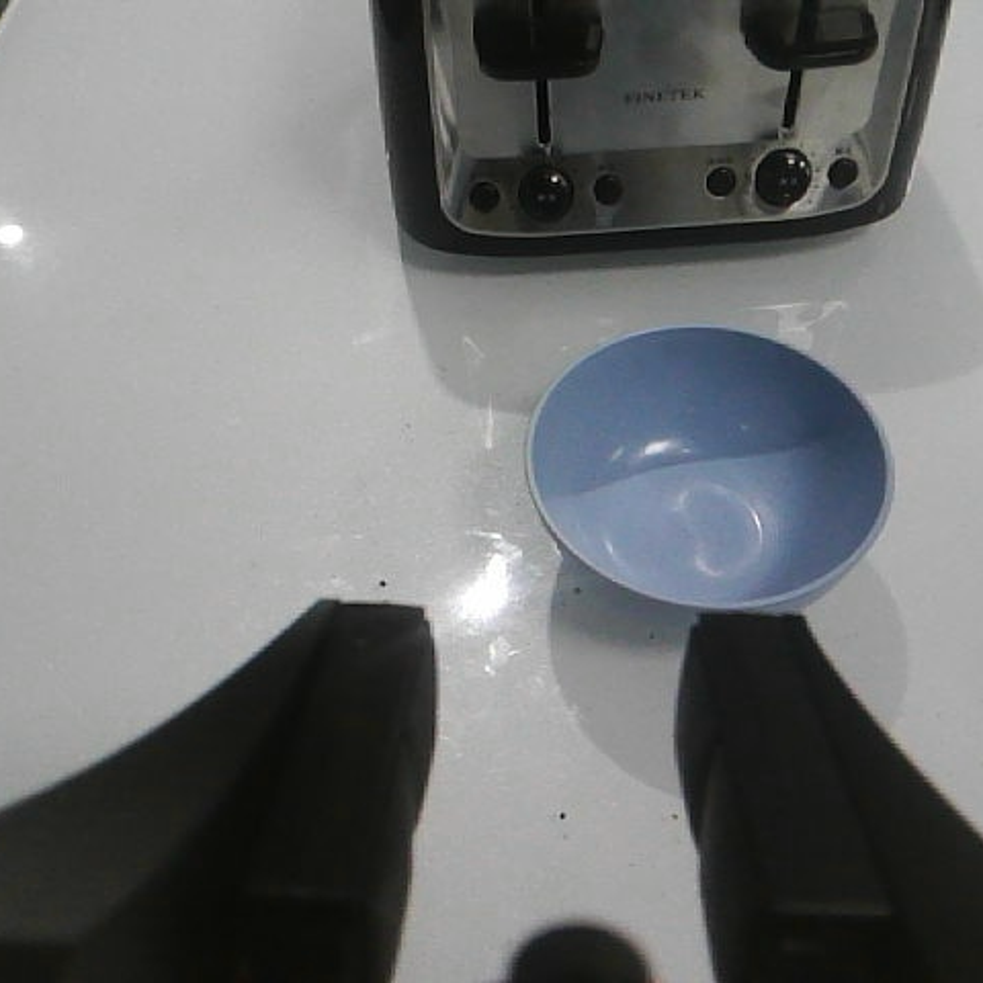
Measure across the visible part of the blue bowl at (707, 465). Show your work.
Real size ≈ 13.2 cm
Edges: (528, 463), (889, 474)
Size in the image = √((889 − 528)² + (474 − 463)²) = 361 px
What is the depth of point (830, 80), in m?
0.46
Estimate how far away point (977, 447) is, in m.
0.44
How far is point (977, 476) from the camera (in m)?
0.43
